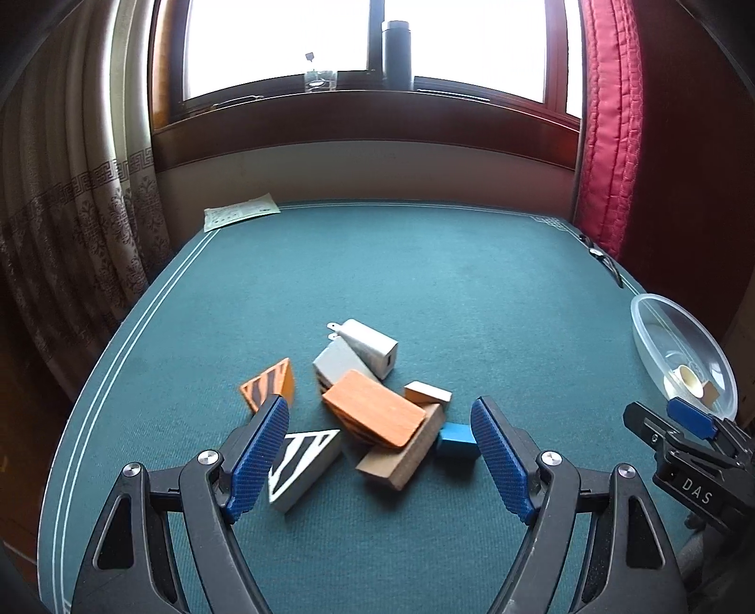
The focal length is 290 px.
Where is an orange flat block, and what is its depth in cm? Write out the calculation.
Position in the image: (377, 413)
Edges: (357, 433), (385, 387)
Apparent size = √((385 - 357)² + (433 - 387)²) = 54 px
Actual size ≈ 3.3 cm
Depth = focal length × actual size / apparent size = 290 × 3.3 / 54 = 17.7 cm
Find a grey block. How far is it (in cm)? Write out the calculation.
Position in the image: (338, 362)
Edges: (322, 389), (360, 358)
Apparent size = √((360 - 322)² + (389 - 358)²) = 49 px
Actual size ≈ 3.4 cm
Depth = focal length × actual size / apparent size = 290 × 3.4 / 49 = 20.1 cm
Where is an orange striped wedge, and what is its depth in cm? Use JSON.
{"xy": [269, 385], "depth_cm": 17.4}
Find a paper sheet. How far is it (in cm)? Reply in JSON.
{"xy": [240, 213], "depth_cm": 47.5}
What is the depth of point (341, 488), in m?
0.153
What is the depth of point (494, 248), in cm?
40.3
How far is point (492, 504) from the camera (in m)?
0.142
